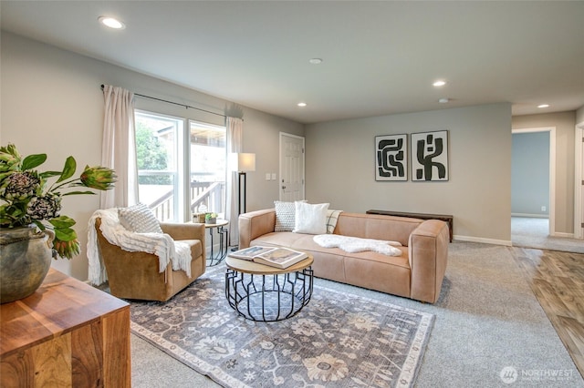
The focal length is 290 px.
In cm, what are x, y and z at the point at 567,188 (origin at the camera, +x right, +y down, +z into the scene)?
(517, -11, 544)

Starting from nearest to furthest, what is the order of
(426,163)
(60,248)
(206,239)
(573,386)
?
(60,248), (573,386), (206,239), (426,163)

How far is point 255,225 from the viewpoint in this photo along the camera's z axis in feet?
12.1

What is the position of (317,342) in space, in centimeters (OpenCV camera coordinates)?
(18, 104, 202)

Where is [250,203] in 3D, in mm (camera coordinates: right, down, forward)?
(-732, 169, 5098)

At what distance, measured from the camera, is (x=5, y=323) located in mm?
754

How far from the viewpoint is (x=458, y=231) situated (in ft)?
17.0

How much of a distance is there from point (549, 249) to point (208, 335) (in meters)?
5.22

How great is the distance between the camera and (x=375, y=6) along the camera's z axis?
2045 millimetres

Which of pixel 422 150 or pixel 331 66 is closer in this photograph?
pixel 331 66

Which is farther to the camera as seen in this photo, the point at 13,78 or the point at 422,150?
the point at 422,150

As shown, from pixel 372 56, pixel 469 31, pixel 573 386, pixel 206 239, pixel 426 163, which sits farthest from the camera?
pixel 426 163

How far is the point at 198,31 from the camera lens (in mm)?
2404

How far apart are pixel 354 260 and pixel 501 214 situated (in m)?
3.44

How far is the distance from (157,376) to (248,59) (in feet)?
9.13

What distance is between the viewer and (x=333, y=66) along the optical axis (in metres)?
3.17

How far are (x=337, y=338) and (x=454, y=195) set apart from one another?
13.6ft

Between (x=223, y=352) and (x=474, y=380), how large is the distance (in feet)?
5.00

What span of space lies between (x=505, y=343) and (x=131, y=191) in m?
3.72

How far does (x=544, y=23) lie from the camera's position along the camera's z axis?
2264 millimetres

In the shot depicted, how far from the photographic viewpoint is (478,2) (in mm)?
2004

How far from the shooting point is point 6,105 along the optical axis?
242 centimetres

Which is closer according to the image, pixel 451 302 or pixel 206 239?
pixel 451 302
